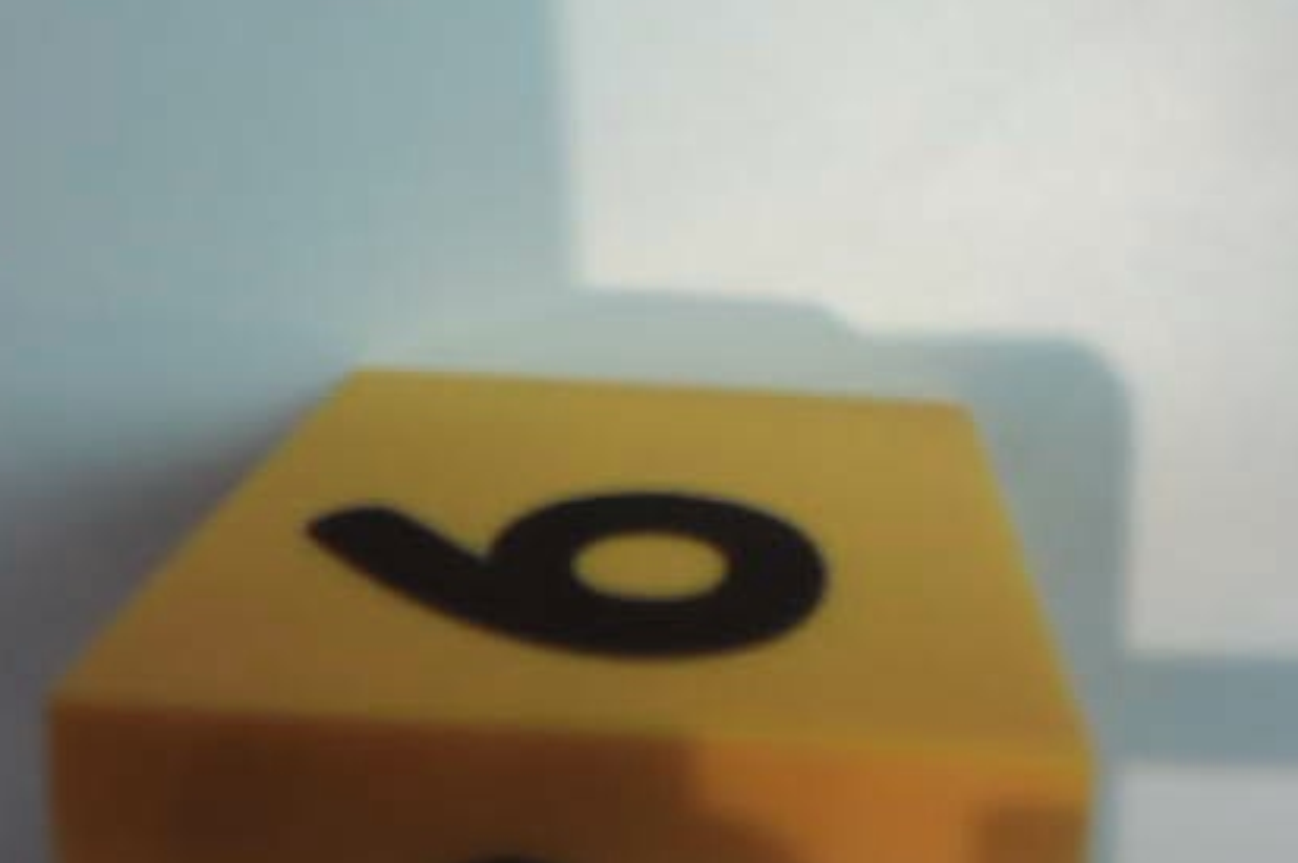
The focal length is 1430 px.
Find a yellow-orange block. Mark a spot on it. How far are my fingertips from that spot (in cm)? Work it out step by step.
Where the fingertips would meet: pixel (608, 847), depth ≈ 9.5 cm
Yellow-orange block: pixel (556, 703), depth ≈ 7.0 cm
Forward = object depth − fingertip depth = 7.0 − 9.5 = -2.5 cm
Right of the fingertips ≈ 0.0 cm
Down from the fingertips ≈ -1.7 cm
Straight-line distance = √(forward² + right² + down²) = √((-2.5)² + 0.0² + (-1.7)²) = 3.0 cm
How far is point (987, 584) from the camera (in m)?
0.086
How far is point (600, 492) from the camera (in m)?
0.095
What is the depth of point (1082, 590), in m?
0.120
